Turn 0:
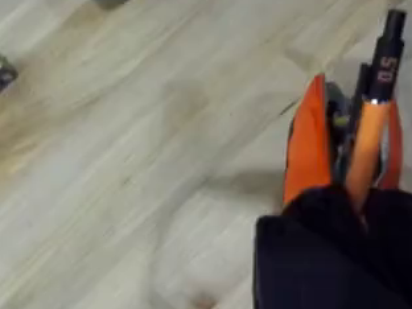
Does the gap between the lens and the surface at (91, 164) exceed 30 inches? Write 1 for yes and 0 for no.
0
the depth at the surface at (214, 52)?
19.2 inches.
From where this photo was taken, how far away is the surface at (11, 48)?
20.5 inches.
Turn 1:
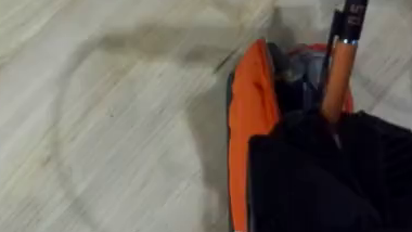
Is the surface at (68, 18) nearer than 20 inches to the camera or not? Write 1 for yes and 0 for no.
1
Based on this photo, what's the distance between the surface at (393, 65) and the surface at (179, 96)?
8.1 inches.
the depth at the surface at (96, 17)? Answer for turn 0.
20.2 inches.
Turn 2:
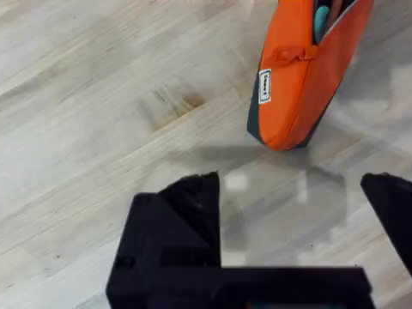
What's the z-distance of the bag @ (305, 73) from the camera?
11.5 inches.
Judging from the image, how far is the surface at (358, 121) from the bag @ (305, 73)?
5.2 inches.
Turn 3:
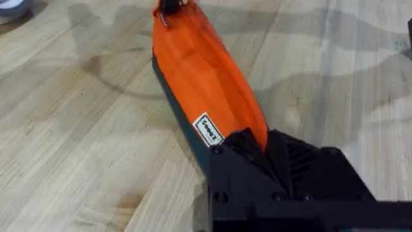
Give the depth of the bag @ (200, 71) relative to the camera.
8.4 inches.
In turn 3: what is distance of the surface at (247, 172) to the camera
4.9 inches.
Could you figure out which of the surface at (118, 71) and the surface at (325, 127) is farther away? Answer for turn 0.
The surface at (118, 71).
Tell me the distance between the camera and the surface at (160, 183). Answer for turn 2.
15.2 inches.
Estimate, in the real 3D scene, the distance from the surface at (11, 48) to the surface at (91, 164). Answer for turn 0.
6.0 inches.
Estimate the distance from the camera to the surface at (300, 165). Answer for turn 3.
5.0 inches.
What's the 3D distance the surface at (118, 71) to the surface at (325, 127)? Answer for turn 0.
9.1 inches.
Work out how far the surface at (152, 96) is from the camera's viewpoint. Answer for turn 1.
14.0 inches.
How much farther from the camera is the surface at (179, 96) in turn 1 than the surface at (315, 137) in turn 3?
2.8 inches.
